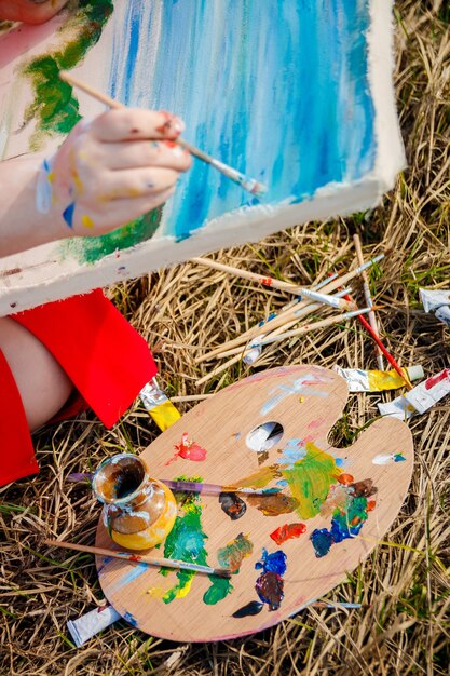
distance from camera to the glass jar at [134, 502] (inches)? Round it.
36
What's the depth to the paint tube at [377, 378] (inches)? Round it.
43
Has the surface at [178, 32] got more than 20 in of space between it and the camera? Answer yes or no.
yes
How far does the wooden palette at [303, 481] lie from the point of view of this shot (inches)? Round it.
38
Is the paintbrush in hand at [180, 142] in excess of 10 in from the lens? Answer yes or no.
yes
